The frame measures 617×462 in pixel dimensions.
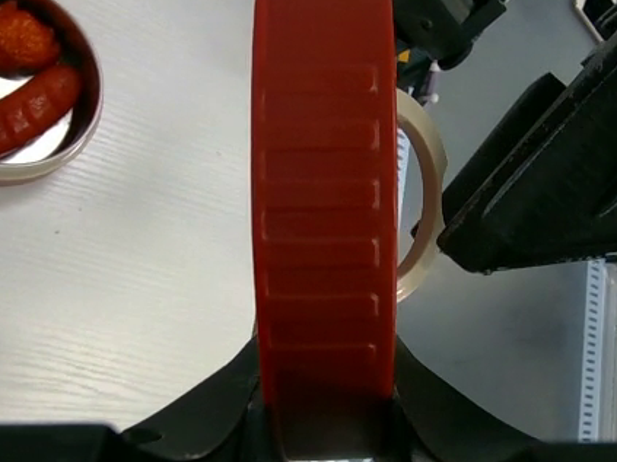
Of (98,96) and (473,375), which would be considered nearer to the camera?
(98,96)

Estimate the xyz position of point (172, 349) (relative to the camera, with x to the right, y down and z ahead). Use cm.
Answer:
(-9.7, 8.5, 40.7)

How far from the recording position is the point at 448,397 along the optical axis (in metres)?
0.089

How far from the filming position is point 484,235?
0.131m

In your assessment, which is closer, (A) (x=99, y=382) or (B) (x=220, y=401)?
(B) (x=220, y=401)

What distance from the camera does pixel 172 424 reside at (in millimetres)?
78

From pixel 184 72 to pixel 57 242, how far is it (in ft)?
0.526

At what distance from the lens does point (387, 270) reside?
77mm

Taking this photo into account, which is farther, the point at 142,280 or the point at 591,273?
the point at 591,273

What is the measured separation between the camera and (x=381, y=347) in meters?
0.081

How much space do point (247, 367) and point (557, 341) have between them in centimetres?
66.9

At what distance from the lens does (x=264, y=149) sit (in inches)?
2.94

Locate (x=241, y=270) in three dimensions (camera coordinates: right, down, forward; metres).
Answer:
(-0.052, 0.031, 0.447)

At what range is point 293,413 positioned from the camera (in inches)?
3.34

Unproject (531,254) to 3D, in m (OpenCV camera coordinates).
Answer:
(0.052, 0.005, 0.130)

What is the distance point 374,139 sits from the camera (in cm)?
7.5

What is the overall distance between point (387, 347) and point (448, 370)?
51.4cm

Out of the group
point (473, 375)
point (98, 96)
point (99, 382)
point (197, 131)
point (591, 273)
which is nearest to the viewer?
point (98, 96)

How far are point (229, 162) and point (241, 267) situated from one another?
8.3 cm

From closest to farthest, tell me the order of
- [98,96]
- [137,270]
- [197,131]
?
[98,96] → [137,270] → [197,131]

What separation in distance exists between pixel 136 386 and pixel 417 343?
0.273m

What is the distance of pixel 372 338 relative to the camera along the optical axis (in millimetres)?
81

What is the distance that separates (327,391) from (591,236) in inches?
3.09
